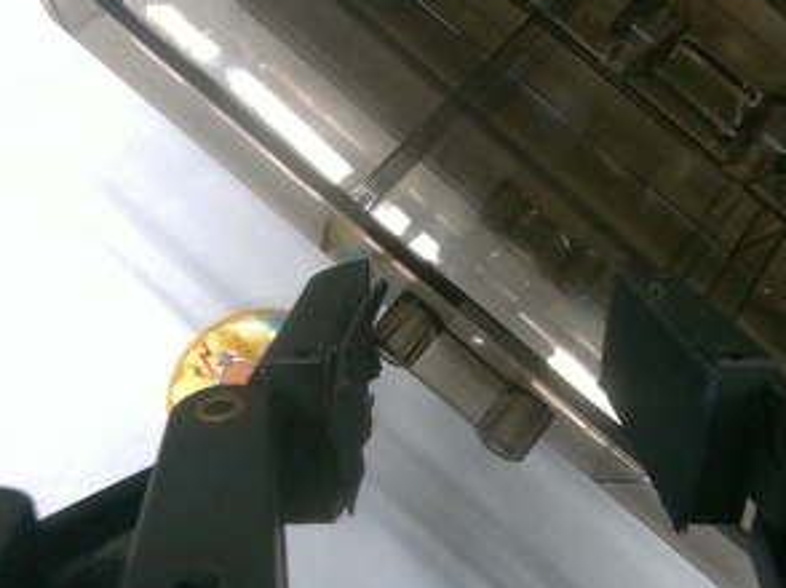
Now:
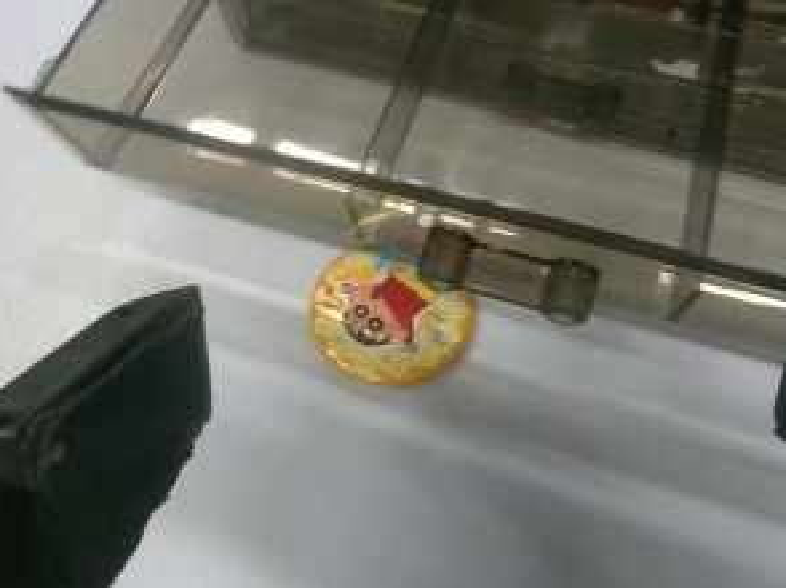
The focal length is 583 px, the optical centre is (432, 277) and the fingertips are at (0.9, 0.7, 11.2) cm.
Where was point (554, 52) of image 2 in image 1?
[555, 189]
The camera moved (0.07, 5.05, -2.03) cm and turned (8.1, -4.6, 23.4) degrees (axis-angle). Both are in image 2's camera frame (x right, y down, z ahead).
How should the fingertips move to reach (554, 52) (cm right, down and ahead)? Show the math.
Same point in image 1: (555, 189)
Lens distortion: small
Without the rotation = (555, 189) rotated by (-8.1, 4.6, -23.4) degrees = (572, 218)
Shift in y = 218 - 52 = 166 px
Pixels from centre = 218 - 277 = -59 px
Depth = (focal length * move down - pixels from centre * move ahead) / shift = (583 * 5.05 - (-59) * (-2.03)) / 166 = (2944.15 - 119.77) / 166 = 2824.38 / 166 = 17.0 cm
Right of the camera = (x - centre x) * depth / focal length = (554 - 432) * 17.0 / 583 = 3.6 cm
Down from the camera = (y - centre y) * depth / focal length = (52 - 277) * 17.0 / 583 = -6.6 cm
From the fingertips = (right, down, depth) - fingertips = (3.6, -6.6, 17.0) - (0.9, 0.7, 11.2) = (2.7, -7.3, 5.8) cm
Would closing now pinch that exact spot? no
